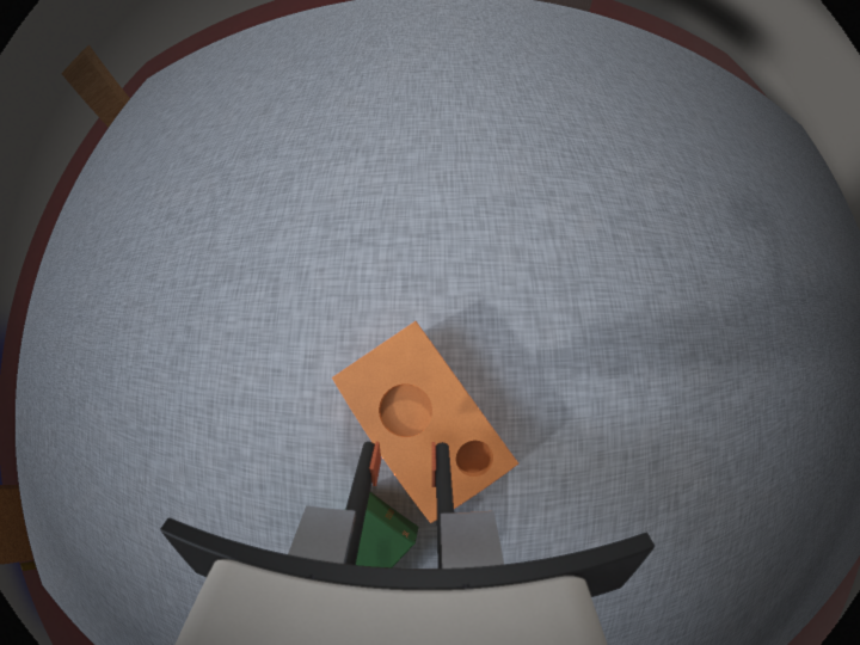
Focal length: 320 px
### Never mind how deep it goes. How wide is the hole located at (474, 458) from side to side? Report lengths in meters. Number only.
0.02

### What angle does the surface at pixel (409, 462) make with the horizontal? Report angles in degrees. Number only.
0

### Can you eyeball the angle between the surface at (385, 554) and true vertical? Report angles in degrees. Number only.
90

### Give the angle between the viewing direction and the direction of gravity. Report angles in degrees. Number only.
16

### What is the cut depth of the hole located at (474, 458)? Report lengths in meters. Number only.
0.01

